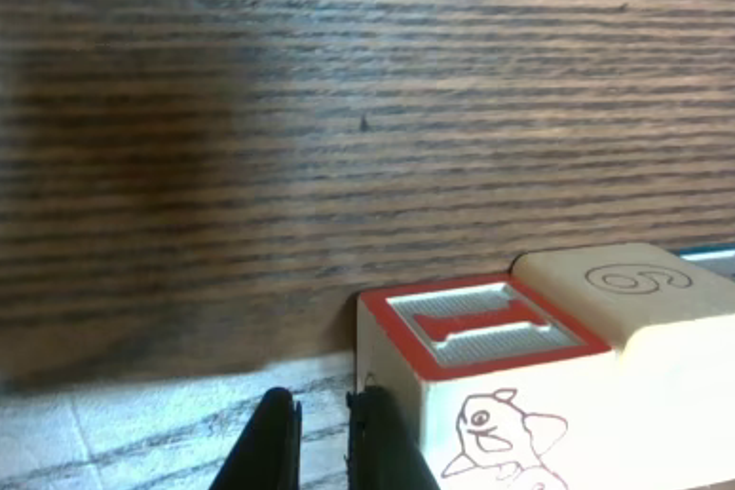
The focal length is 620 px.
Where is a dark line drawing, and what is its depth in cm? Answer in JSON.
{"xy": [621, 278], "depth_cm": 10.2}
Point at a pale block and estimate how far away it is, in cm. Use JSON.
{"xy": [697, 331], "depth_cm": 8.8}
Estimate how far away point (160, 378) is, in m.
0.10
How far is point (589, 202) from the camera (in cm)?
11.4
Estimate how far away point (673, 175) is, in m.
0.12
